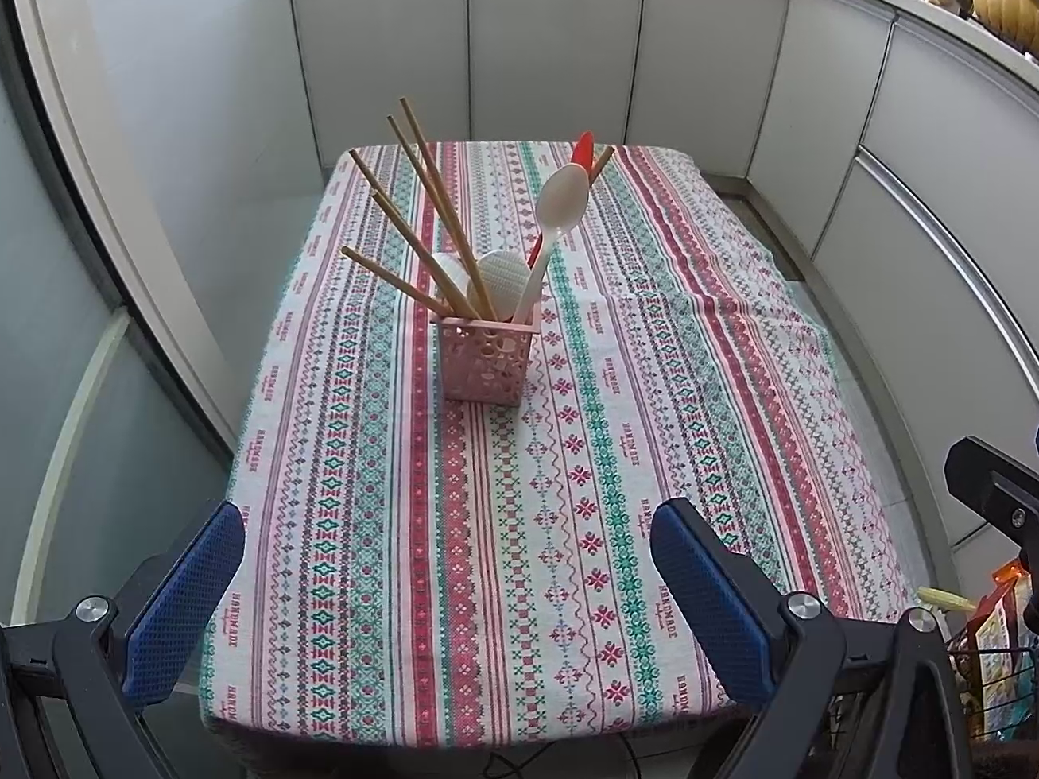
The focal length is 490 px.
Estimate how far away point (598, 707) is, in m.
0.25
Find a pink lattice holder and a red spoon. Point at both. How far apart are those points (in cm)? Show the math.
Pink lattice holder: pixel (485, 359), depth ≈ 37.3 cm
Red spoon: pixel (582, 155), depth ≈ 31.9 cm
Difference in the image plane ≈ 16.1 cm
Depth difference = 37.3 - 31.9 = 5.4 cm
Straight-line distance = √(difference in the image plane² + depth difference²) = √(16.1² + 5.4²) = 17.0 cm
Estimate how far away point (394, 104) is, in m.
1.08
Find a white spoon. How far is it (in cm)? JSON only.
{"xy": [564, 198], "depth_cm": 31.9}
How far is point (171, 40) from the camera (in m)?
0.47
